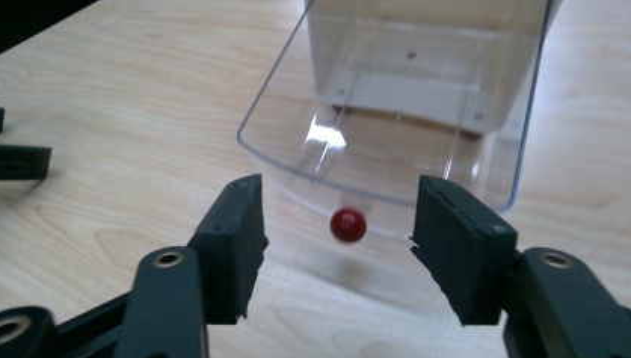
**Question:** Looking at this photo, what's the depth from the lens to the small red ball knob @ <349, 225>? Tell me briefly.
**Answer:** Around 14.4 cm.

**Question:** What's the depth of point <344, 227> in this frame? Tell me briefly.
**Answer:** Close to 14.4 cm.

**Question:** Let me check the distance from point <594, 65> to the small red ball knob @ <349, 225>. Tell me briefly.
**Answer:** My estimate is 26.3 cm.

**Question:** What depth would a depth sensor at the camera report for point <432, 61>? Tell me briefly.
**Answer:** It's roughly 28.6 cm from the lens.

